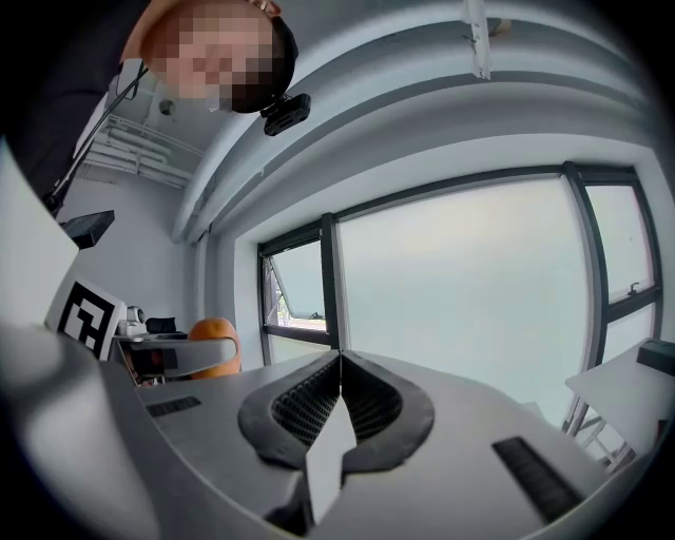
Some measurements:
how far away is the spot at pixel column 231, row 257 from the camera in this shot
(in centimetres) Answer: Depth: 136.4 centimetres.
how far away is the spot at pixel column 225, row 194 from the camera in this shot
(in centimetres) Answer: Depth: 94.4 centimetres.
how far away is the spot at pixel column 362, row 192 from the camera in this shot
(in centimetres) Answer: Depth: 86.6 centimetres.
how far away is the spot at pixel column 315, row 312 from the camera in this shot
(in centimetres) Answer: Depth: 142.2 centimetres.
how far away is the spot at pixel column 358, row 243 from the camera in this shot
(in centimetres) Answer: Depth: 106.5 centimetres.
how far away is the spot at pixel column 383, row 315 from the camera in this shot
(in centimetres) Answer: Depth: 95.4 centimetres.
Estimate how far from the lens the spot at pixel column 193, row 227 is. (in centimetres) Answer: Roughly 136.8 centimetres.
